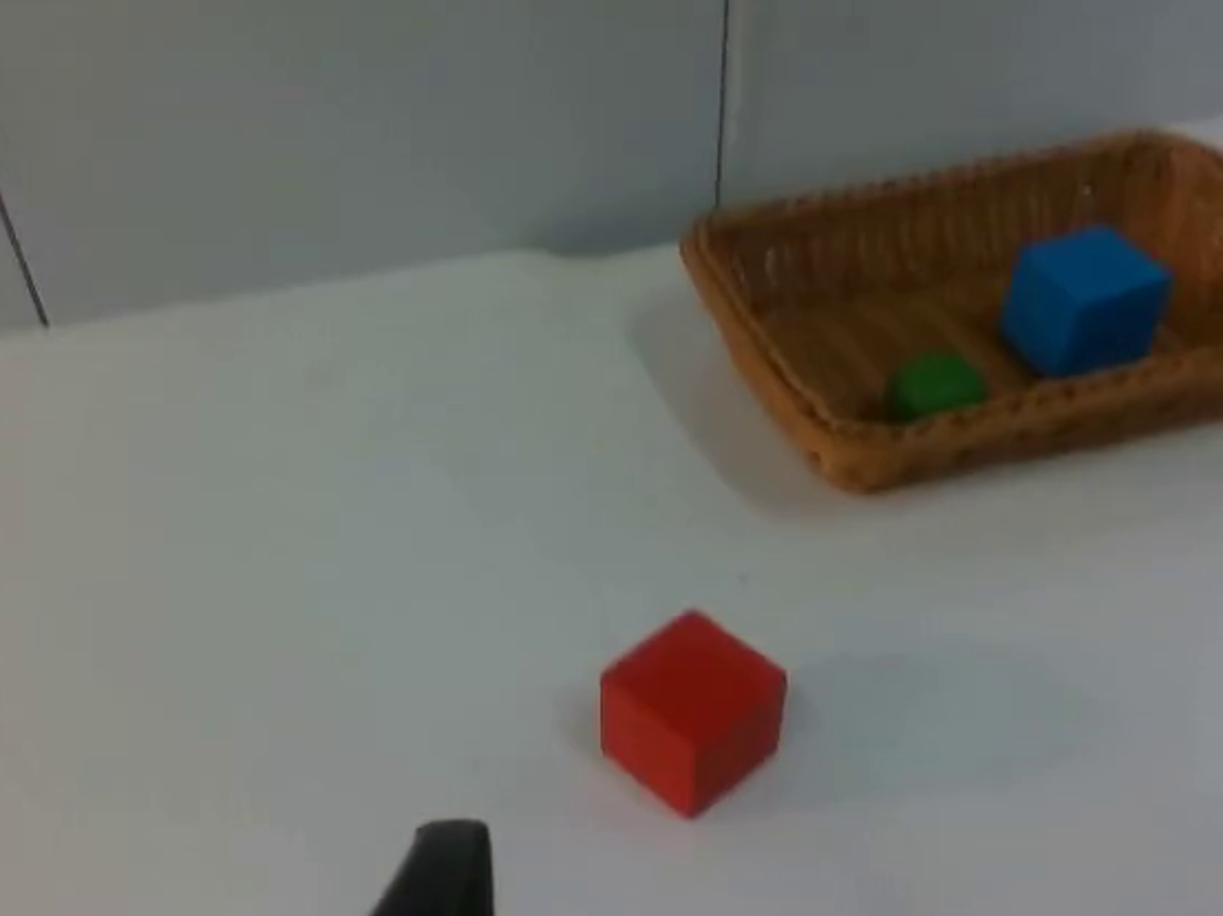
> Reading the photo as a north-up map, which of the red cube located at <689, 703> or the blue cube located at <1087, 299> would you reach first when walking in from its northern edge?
the blue cube
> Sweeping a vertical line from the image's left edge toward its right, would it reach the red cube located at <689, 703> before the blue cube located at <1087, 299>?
yes
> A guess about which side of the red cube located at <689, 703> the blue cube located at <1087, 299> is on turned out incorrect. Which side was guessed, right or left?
left
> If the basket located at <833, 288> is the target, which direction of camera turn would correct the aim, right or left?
right
